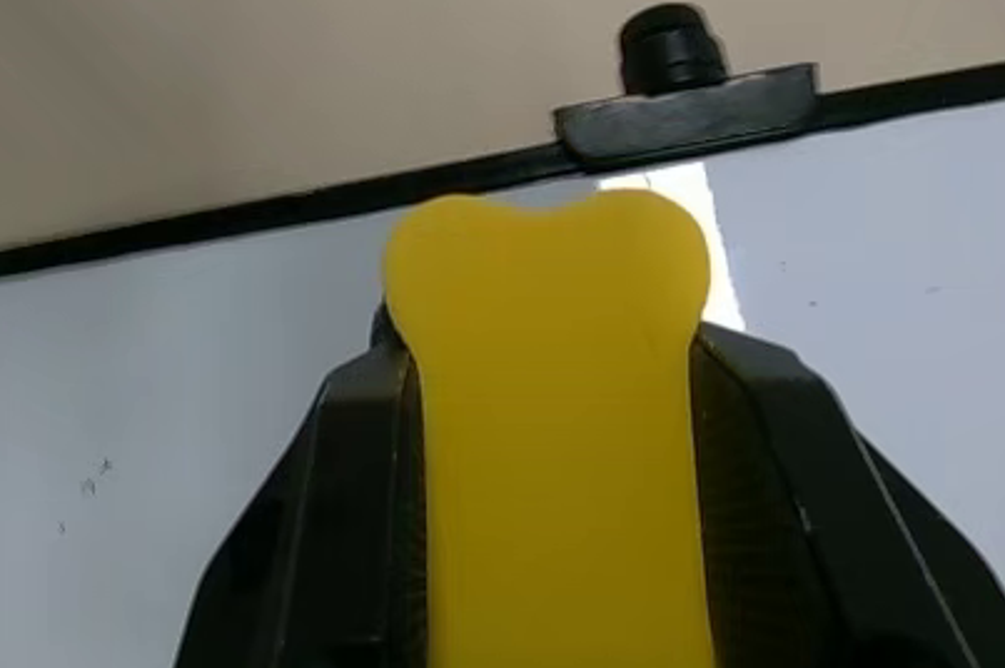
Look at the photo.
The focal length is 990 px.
The knob width? Report lengths in mm. Reply in plain English.
I'd put it at 11 mm.
As seen in the photo, which lies farther from the camera: the yellow block or the knob? Reply in plain English.
The knob is further.
